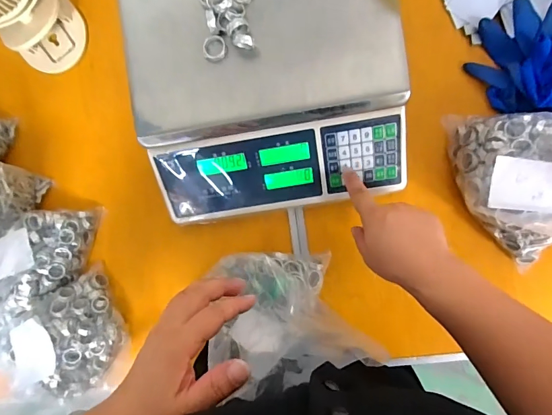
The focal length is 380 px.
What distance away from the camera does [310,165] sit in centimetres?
43.6

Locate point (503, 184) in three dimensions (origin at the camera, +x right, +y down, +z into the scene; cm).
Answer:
(23.9, -2.4, 40.1)

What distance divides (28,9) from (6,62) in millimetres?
106

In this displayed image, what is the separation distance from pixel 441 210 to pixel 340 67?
226 mm

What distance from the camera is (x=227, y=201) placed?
462mm

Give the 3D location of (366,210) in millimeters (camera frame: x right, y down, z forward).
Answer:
(93, 3, 389)

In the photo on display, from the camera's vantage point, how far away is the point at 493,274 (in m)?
0.475

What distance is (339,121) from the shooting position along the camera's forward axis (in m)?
0.408

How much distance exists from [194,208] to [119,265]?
0.494 ft

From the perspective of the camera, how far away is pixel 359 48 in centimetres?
38.2

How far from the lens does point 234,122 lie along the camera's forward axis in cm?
40.4

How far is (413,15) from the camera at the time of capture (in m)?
0.479

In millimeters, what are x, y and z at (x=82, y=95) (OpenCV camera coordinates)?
(-268, -155, 526)

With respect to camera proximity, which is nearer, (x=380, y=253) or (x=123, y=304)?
(x=380, y=253)

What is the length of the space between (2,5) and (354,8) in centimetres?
40.9

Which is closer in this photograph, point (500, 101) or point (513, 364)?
point (513, 364)

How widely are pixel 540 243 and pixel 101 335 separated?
54.2 cm

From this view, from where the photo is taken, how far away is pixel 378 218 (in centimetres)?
37.3

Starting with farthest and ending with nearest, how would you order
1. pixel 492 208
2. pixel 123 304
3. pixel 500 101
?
pixel 123 304
pixel 500 101
pixel 492 208

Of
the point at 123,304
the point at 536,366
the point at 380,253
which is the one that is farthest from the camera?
the point at 123,304

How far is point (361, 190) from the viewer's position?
1.345 ft

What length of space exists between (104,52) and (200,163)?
238mm
